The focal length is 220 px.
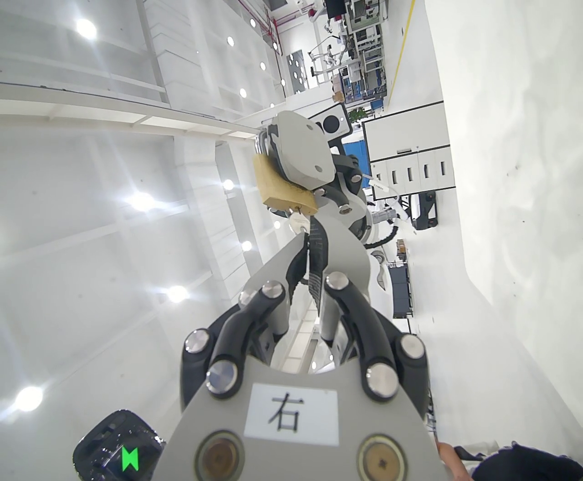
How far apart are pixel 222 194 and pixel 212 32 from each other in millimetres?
3993

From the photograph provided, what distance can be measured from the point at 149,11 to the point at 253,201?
14.209ft

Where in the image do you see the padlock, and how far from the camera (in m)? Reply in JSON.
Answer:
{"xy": [280, 187], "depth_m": 0.138}

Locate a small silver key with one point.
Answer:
(300, 222)

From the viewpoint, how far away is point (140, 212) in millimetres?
3798

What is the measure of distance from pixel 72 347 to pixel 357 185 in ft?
14.704

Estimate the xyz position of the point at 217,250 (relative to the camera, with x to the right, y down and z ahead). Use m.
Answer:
(-1.683, 0.493, 4.700)

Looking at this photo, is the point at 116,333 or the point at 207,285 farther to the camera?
the point at 207,285

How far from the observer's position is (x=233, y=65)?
5.467 meters

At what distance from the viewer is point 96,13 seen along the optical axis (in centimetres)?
318.5

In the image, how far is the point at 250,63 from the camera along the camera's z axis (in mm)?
6242

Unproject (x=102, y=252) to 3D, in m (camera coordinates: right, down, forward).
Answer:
(-3.058, 0.388, 3.252)

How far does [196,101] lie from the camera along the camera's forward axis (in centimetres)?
446.9

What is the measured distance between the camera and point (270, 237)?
6069 mm

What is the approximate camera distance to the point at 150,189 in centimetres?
399.6

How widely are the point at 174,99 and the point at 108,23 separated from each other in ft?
5.458

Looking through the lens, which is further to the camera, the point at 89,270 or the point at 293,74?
the point at 293,74

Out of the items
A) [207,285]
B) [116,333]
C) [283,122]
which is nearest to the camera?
[283,122]

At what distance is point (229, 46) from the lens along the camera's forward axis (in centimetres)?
536.4
